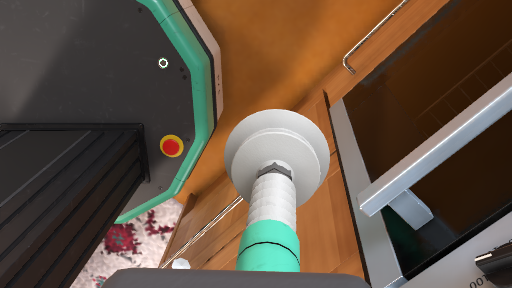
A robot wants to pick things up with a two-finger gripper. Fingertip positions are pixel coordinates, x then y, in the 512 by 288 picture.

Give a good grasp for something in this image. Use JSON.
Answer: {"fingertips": [[170, 157], [171, 135]]}

